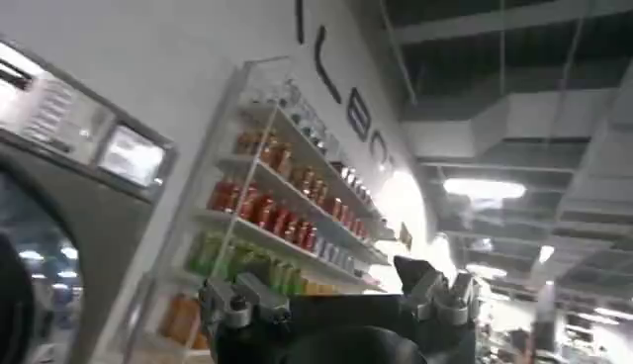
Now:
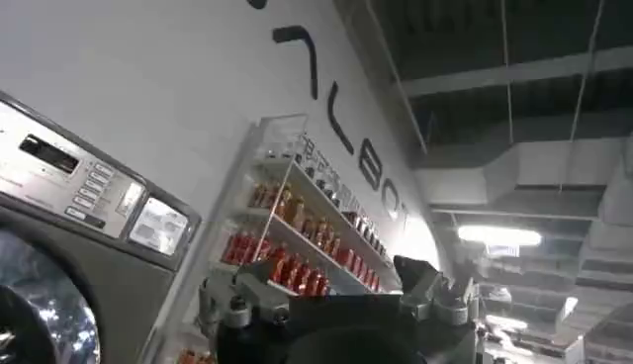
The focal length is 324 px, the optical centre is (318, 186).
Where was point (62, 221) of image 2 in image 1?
[22, 142]
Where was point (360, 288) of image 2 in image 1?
[347, 238]
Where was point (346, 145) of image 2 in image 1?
[334, 94]
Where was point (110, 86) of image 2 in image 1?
[75, 19]
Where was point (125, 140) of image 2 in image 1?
[97, 81]
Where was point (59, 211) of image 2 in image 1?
[18, 131]
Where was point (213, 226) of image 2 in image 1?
[197, 172]
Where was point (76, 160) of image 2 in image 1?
[30, 77]
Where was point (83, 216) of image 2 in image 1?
[46, 138]
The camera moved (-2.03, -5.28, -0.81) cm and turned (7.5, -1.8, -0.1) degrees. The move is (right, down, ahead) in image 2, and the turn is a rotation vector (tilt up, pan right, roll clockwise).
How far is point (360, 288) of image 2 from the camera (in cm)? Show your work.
Same point in image 1: (347, 238)
Lens distortion: small
Without the rotation = (347, 238) rotated by (-7.5, 1.8, 0.1) degrees = (358, 283)
Disparity in y = 283 - 288 = -5 px, too small to triangulate
Depth by eye ≈ 234.7 cm
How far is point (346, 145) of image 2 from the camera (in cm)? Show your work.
Same point in image 1: (334, 94)
Lens distortion: small
Without the rotation = (334, 94) rotated by (-7.5, 1.8, 0.1) degrees = (344, 138)
Disparity in y = 138 - 145 = -7 px, too small to triangulate
Depth by eye ≈ 264.9 cm
